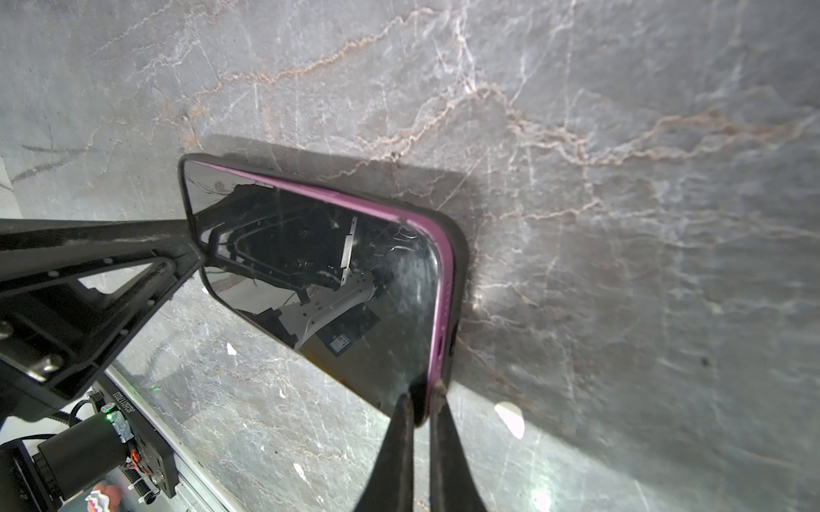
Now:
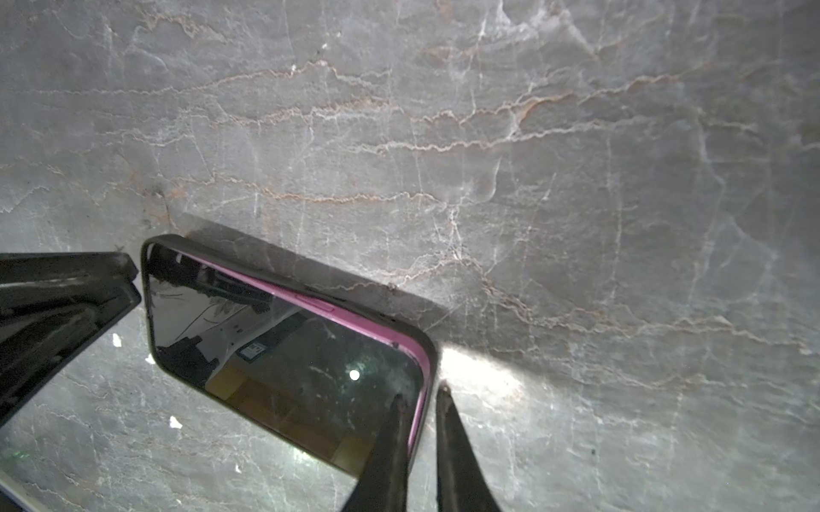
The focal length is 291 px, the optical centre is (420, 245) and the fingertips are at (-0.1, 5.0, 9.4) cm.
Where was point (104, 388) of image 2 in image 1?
[182, 320]
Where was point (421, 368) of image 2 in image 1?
[436, 249]
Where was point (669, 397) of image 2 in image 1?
out of view
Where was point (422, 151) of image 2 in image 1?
out of view
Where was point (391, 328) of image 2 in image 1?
[400, 208]
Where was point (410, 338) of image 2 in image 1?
[423, 216]
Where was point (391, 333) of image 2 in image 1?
[399, 211]
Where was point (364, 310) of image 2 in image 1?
[369, 195]
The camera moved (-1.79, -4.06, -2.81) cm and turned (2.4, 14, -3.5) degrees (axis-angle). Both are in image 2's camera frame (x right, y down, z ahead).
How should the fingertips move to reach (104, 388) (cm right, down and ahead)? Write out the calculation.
Match in image 1: (182, 320)
Lens distortion: small
Without the rotation = (182, 320) rotated by (-2.4, -14, 3.5) degrees = (18, 336)
Parallax in x = 18 - 104 = -86 px
Pixels from centre = 18 - 420 = -402 px
Depth = (focal length * move right - pixels from centre * move ahead) / parallax = (291 * (-1.79) - (-402) * (-2.81)) / (-86) = (-520.89 - 1129.62) / (-86) = -1650.51 / (-86) = 19.2 cm
Right of the camera ≈ -21.0 cm
Down from the camera ≈ 8.8 cm
From the fingertips = (right, down, depth) - fingertips = (-21.0, 8.8, 19.2) - (-0.1, 5.0, 9.4) = (-20.9, 3.8, 9.8) cm
Is that point where the fingertips would close? no
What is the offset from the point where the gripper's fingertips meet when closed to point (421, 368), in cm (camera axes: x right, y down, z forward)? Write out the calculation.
Match in image 1: (436, 249)
Lens distortion: small
Without the rotation = (436, 249) rotated by (-2.4, -14, 3.5) degrees = (364, 260)
Parallax in y = 260 - 368 = -108 px
Pixels from centre = 260 - 245 = 15 px
Depth = (focal length * move down - pixels from centre * move ahead) / parallax = (291 * (-4.06) - 15 * (-2.81)) / (-108) = (-1181.46 - (-42.15)) / (-108) = -1139.31 / (-108) = 10.5 cm
Right of the camera ≈ 0.0 cm
Down from the camera ≈ 4.2 cm
From the fingertips = (right, down, depth) - fingertips = (0.0, 4.2, 10.5) - (-0.1, 5.0, 9.4) = (0.1, -0.8, 1.1) cm
Is that point where the fingertips would close? maybe
